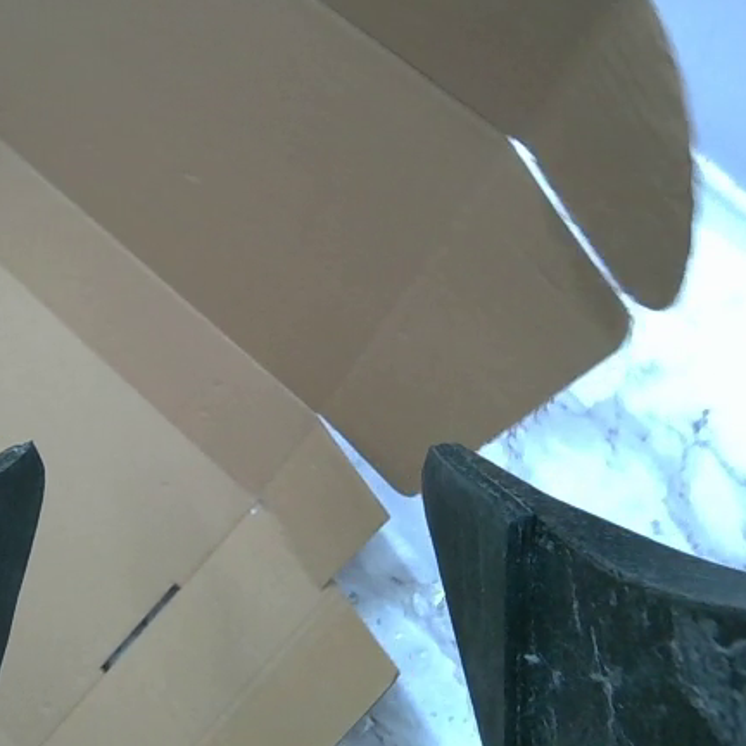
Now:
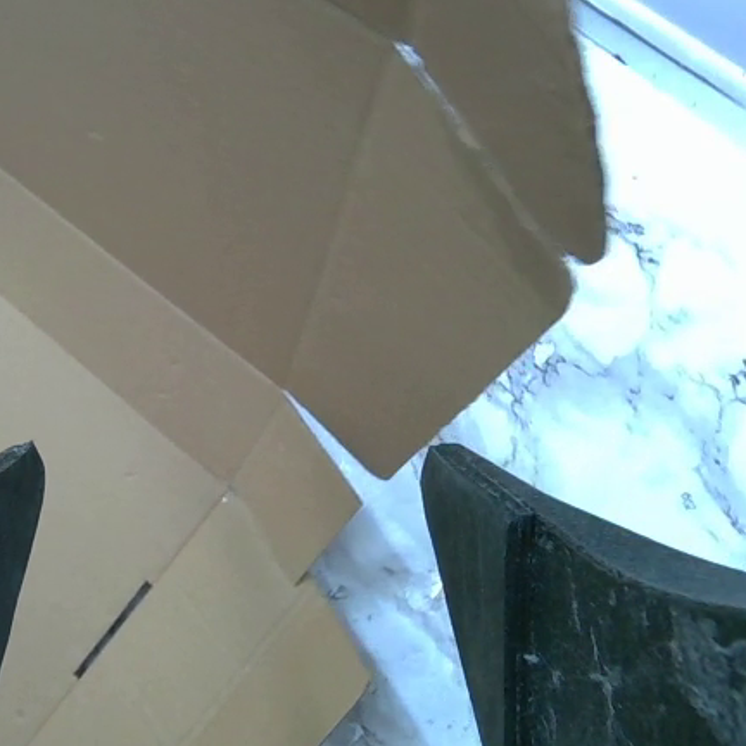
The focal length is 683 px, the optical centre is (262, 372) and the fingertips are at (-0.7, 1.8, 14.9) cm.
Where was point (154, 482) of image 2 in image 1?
[188, 492]
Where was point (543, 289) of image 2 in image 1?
[604, 329]
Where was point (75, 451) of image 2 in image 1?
[111, 461]
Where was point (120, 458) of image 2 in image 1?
[157, 468]
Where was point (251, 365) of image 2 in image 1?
[291, 389]
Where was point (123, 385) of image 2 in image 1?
[166, 400]
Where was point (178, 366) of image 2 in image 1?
[220, 388]
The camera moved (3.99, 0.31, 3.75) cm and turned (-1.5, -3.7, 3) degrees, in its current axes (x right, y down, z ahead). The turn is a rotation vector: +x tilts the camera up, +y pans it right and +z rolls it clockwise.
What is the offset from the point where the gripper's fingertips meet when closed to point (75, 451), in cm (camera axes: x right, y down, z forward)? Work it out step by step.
In image 1: (111, 461)
Lens distortion: small
With the camera's turn undone = (111, 461) rotated by (1.5, 3.7, -3) degrees = (161, 448)
Parallax in x = 161 − 75 = 86 px
Pixels from centre = 161 − 262 = -101 px
Depth = (focal length × move right − pixels from centre × move ahead) / parallax = (683 × 3.99 − (-101) × 3.75) / 86 = (2725.17 − (-378.75)) / 86 = 3103.92 / 86 = 36.1 cm
Right of the camera = (x − centre x) × depth / focal length = (75 − 262) × 36.1 / 683 = -9.9 cm
Down from the camera = (y − centre y) × depth / focal length = (451 − 372) × 36.1 / 683 = 4.2 cm
From the fingertips = (right, down, depth) − fingertips = (-9.9, 4.2, 36.1) − (-0.7, 1.8, 14.9) = (-9.2, 2.4, 21.2) cm
Between the fingers? no
